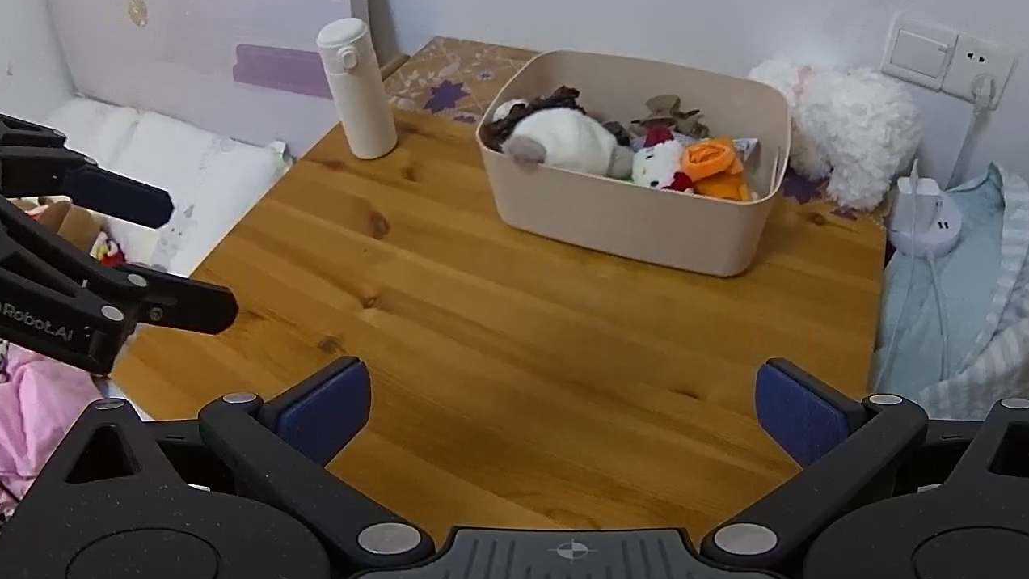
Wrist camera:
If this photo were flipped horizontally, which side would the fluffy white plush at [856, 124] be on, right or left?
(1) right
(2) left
(2) left
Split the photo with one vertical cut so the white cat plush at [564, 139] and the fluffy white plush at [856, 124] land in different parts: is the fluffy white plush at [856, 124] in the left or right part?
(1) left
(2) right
(2) right
